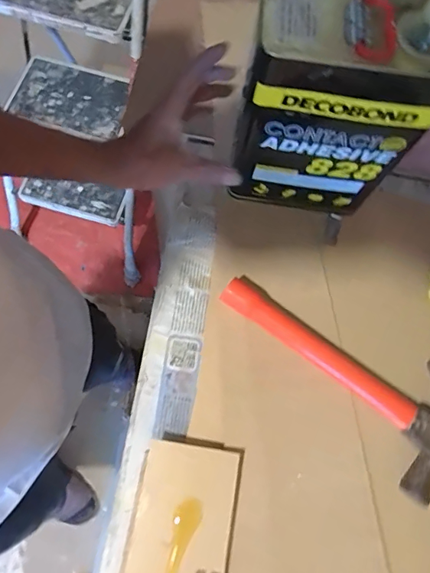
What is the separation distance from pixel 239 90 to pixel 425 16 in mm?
193

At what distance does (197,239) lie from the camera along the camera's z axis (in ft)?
1.689

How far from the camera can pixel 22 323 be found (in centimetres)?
36.6

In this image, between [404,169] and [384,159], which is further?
[404,169]

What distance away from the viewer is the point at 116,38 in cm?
80.8

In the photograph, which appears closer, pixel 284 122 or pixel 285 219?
pixel 284 122

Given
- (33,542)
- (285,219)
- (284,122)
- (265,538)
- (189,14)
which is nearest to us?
(284,122)

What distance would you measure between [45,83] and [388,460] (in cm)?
104.9

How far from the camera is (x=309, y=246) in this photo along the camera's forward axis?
515mm

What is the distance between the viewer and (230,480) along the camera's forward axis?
42.0 centimetres

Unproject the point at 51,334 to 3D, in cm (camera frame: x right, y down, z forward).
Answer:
(-15.5, 4.2, 42.9)

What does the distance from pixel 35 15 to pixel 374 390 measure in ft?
2.919

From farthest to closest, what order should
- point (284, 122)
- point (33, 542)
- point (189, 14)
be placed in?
point (33, 542) → point (189, 14) → point (284, 122)

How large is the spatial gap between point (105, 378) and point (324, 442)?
342 millimetres

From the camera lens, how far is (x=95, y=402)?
1282mm

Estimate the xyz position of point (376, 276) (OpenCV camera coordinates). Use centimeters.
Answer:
(18.7, -1.6, 51.0)

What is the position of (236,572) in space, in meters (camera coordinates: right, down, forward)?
(0.019, 0.246, 0.421)

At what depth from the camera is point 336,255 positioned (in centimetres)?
51.4

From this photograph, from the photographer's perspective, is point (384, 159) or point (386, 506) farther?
point (386, 506)

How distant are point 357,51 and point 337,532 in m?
0.420

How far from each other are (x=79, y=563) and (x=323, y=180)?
3.869 ft

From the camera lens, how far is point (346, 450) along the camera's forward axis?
1.495 ft

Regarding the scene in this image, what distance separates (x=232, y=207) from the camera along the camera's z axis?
0.520 metres
